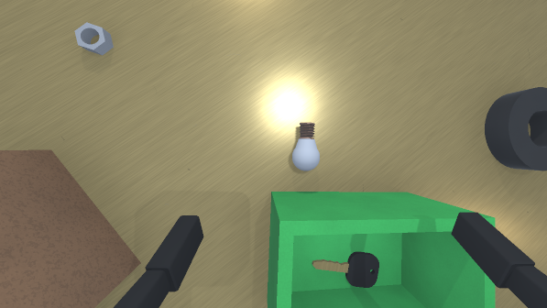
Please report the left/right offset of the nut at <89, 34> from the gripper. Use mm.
From here, 152 mm to the left.
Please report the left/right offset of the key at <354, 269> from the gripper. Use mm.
From here, 33 mm to the right.
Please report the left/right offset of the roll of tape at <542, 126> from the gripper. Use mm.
From here, 213 mm to the right.
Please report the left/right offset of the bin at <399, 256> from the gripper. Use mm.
From here, 72 mm to the right.
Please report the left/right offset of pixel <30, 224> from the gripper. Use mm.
From here, 142 mm to the left.
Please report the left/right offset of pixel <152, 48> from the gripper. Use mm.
From here, 115 mm to the left.
